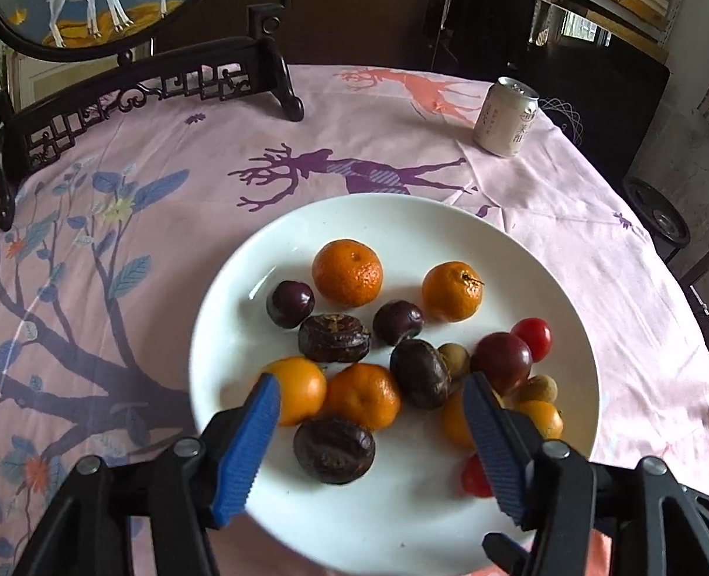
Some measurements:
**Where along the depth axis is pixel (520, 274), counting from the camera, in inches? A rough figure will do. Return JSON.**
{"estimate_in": 10}

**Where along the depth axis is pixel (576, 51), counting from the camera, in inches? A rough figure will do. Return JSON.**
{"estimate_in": 59}

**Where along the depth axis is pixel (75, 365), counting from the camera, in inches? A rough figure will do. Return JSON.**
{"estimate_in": 8}

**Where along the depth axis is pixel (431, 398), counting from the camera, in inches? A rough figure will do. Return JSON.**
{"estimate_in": 7}

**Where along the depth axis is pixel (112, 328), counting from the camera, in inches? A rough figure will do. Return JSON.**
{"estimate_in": 8}

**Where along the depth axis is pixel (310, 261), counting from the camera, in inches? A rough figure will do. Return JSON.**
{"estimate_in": 10}

